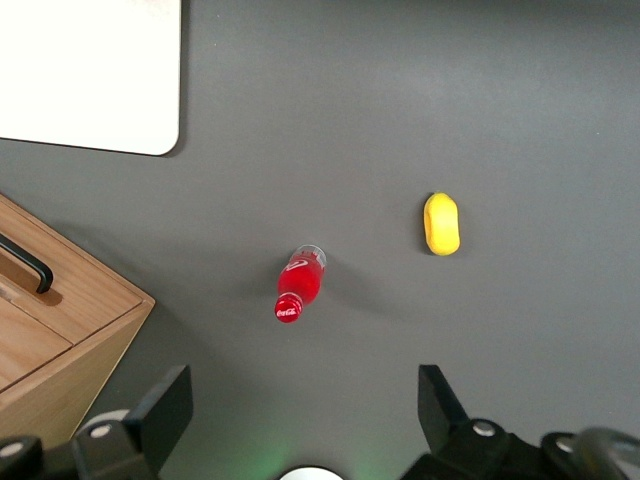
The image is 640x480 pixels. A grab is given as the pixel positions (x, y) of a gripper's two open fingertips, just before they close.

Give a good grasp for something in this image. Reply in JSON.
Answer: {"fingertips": [[417, 225], [460, 221]]}

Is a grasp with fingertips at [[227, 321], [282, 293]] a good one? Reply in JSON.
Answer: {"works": false, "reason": "finger_hits_object"}

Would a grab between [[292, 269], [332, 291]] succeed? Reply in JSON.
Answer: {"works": false, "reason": "misses"}

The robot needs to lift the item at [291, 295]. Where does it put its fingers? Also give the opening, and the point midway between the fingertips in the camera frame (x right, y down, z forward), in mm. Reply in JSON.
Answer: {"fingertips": [[270, 291], [312, 309]], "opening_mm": 50, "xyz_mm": [-36, 67, 427]}

